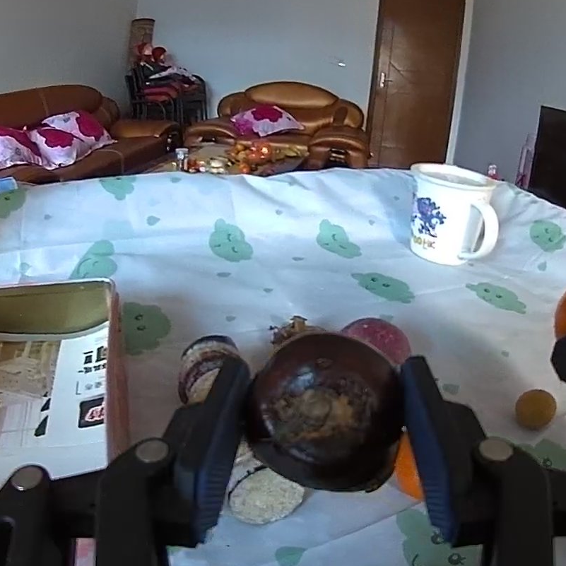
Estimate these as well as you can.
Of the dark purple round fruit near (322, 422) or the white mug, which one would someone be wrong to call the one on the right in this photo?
the dark purple round fruit
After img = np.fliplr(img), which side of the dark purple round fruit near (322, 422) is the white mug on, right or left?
left
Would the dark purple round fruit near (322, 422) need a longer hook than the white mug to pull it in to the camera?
no
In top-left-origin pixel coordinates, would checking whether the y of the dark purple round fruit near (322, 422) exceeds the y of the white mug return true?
yes
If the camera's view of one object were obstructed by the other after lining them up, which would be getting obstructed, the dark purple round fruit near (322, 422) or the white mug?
the white mug
